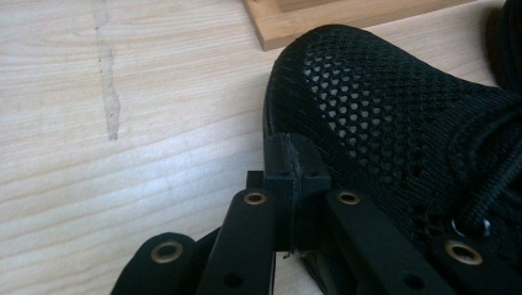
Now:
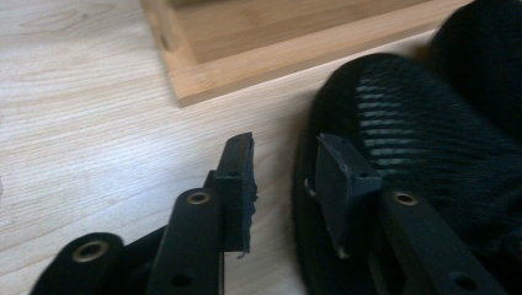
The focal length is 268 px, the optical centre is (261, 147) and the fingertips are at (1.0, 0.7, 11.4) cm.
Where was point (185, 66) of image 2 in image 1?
[270, 14]
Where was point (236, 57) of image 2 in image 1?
[316, 8]
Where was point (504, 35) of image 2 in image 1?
out of view
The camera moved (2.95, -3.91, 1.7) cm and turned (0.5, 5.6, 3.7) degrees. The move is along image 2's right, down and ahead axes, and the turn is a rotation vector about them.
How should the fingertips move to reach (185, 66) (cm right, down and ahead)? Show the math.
In image 1: (270, 14)
Lens distortion: small
Without the rotation = (270, 14) rotated by (-0.5, -5.6, -3.7) degrees = (235, 17)
Shift in x = 235 - 185 = 50 px
Pixels from centre = 235 - 261 = -26 px
Depth = (focal length × move right - pixels from centre × move ahead) / shift = (268 × 2.95 - (-26) × 1.7) / 50 = (790.6 - (-44.2)) / 50 = 834.8 / 50 = 16.7 cm
Right of the camera = (x - centre x) × depth / focal length = (185 - 261) × 16.7 / 268 = -4.7 cm
Down from the camera = (y - centre y) × depth / focal length = (66 - 147) × 16.7 / 268 = -5.0 cm
Offset = (right, down, depth) - fingertips = (-4.7, -5.0, 16.7) - (1.0, 0.7, 11.4) = (-5.7, -5.7, 5.3) cm
Between the fingers? no
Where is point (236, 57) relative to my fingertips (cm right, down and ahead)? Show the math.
In image 1: (316, 8)
Lens distortion: small
Without the rotation = (316, 8) rotated by (-0.5, -5.6, -3.7) degrees = (280, 10)
Shift in y = 10 - 57 = -47 px
Pixels from centre = 10 - 147 = -137 px
Depth = (focal length × move down - pixels from centre × move ahead) / shift = (268 × (-3.91) - (-137) × 1.7) / (-47) = (-1047.88 - (-232.9)) / (-47) = -814.98 / (-47) = 17.3 cm
Right of the camera = (x - centre x) × depth / focal length = (236 - 261) × 17.3 / 268 = -1.6 cm
Down from the camera = (y - centre y) × depth / focal length = (57 - 147) × 17.3 / 268 = -5.8 cm
Offset = (right, down, depth) - fingertips = (-1.6, -5.8, 17.3) - (1.0, 0.7, 11.4) = (-2.6, -6.5, 5.9) cm
Between the fingers? no
